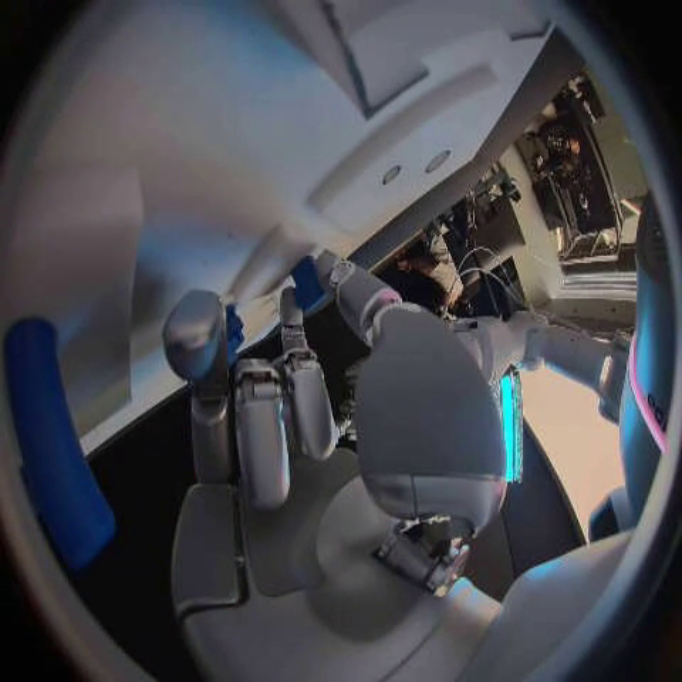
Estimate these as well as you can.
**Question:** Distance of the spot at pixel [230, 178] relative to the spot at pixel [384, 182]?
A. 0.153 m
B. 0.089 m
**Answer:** B

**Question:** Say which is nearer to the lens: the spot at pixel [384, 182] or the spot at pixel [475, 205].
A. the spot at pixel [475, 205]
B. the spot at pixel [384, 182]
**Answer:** B

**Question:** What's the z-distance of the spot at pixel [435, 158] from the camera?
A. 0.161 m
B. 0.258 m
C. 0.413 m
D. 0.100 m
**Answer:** D

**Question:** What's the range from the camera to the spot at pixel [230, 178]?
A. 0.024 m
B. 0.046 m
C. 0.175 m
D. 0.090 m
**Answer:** B

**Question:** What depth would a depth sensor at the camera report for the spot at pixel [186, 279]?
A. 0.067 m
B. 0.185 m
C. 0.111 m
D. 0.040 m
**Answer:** A

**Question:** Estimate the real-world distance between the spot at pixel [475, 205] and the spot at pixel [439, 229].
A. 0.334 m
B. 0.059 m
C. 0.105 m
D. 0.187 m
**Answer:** A

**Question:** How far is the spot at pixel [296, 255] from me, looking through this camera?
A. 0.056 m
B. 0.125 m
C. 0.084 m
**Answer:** B

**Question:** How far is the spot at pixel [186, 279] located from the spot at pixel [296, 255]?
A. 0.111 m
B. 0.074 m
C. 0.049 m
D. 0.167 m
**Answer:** B

